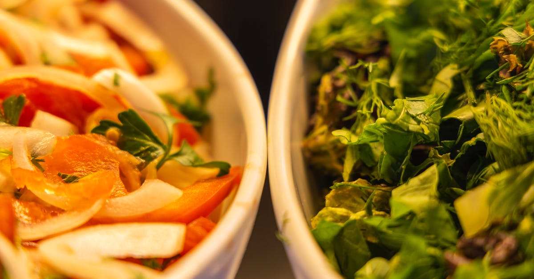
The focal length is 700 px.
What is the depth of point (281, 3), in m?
0.331
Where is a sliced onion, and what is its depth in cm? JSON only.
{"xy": [140, 200], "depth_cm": 20.5}
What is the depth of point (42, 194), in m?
0.198
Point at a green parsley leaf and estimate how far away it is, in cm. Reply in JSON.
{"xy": [152, 143], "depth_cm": 22.6}
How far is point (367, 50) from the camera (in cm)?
25.4
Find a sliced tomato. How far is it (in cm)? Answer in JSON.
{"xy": [190, 201], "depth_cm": 21.3}
